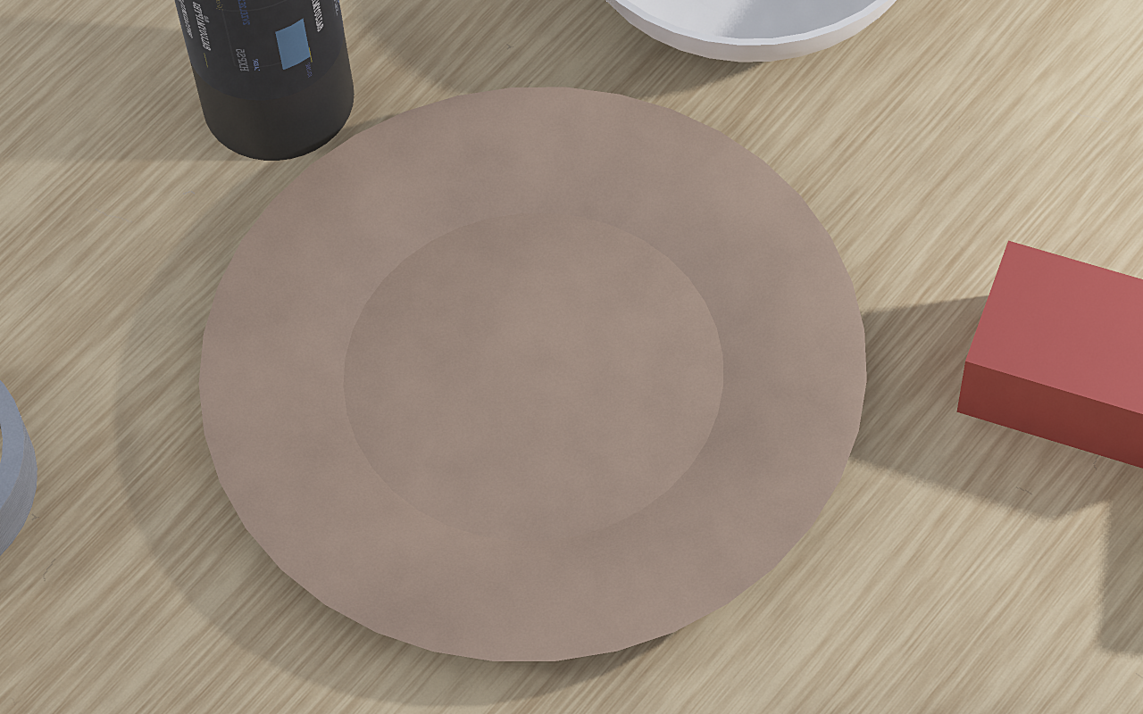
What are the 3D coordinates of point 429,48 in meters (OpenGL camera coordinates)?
(-0.056, 0.123, -1.114)

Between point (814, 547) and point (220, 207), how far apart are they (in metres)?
0.268

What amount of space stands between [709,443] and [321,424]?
141mm

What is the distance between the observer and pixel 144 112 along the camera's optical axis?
1.103 meters

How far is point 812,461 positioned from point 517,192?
0.162 meters

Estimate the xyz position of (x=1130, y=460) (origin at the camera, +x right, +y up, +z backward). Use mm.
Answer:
(200, -37, -1005)

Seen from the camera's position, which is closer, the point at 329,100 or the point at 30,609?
the point at 30,609

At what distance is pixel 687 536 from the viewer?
988mm

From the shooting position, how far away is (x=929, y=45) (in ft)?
3.631

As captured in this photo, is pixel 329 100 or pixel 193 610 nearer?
pixel 193 610

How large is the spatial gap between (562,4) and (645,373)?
17.7 centimetres

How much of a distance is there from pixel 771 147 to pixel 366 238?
16.1 cm

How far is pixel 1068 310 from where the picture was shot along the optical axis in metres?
1.000

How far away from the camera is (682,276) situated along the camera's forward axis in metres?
1.051

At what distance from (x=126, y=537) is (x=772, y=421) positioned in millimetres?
236

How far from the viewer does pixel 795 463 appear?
3.278 ft

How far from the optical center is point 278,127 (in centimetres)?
107.1

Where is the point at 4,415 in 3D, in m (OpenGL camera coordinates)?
(-0.204, -0.021, -1.007)

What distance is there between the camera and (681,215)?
3.474 ft

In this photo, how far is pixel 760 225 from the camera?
1.052 m
